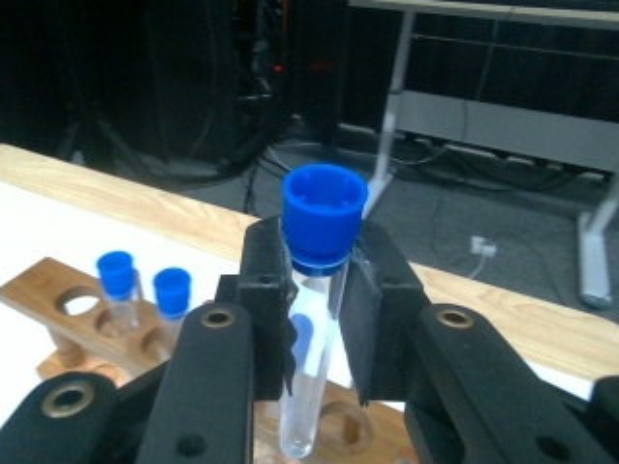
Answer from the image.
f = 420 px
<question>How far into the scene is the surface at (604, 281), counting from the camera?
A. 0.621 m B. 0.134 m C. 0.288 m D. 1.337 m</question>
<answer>D. 1.337 m</answer>
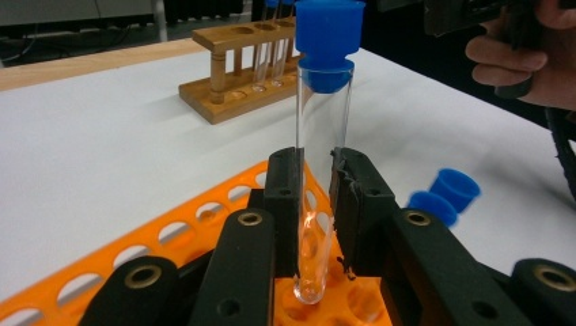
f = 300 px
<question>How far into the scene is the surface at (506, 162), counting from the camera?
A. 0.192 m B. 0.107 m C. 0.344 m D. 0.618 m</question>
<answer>C. 0.344 m</answer>
